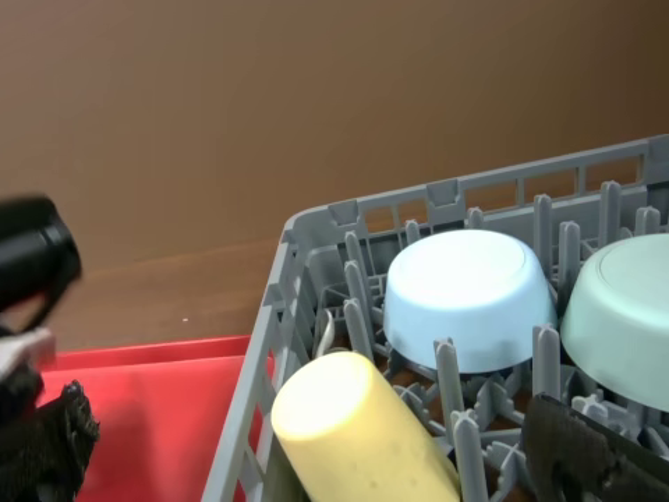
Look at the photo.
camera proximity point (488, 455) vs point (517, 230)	Point (488, 455)
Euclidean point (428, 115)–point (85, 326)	51 cm
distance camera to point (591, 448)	8 cm
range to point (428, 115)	57 cm
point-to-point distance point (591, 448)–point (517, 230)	38 cm
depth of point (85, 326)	56 cm
